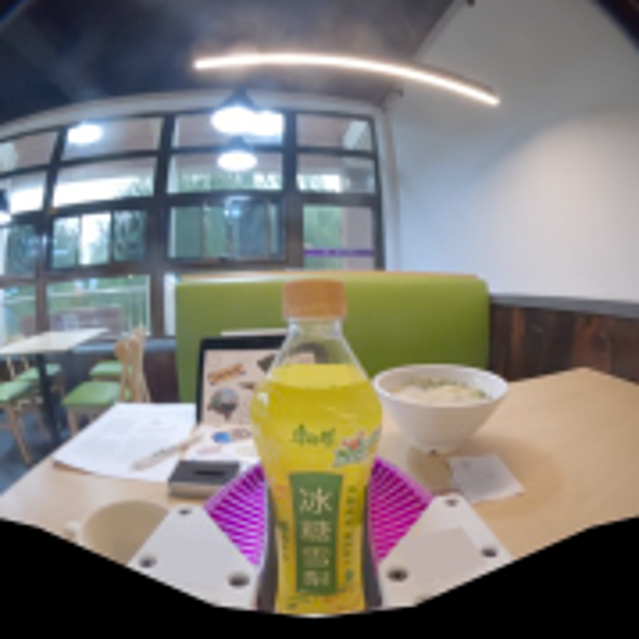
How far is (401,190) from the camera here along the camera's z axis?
278.8 cm

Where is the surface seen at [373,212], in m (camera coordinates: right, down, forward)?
(0.572, -1.150, 3.175)

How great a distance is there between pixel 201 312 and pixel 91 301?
231.6 centimetres

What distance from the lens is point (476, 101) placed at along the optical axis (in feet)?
4.654

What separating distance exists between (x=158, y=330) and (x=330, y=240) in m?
1.928

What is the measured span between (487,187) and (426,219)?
83.2 cm

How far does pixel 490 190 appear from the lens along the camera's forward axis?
1.526 metres

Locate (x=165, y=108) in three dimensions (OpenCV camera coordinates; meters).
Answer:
(-1.606, -2.261, 2.412)

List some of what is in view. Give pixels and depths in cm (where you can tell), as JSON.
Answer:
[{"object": "bottle", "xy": [319, 437]}, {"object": "bench", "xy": [444, 326], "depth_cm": 120.5}]

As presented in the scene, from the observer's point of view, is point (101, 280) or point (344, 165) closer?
point (101, 280)

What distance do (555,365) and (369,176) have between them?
9.431 ft

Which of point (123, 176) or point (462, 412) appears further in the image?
point (123, 176)

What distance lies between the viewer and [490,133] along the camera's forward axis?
4.573 ft

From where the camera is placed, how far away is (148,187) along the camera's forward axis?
2.571 metres

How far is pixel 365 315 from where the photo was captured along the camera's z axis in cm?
116.8

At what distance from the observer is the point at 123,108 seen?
216.8cm

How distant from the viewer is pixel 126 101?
2102mm

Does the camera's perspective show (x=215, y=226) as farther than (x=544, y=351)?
Yes
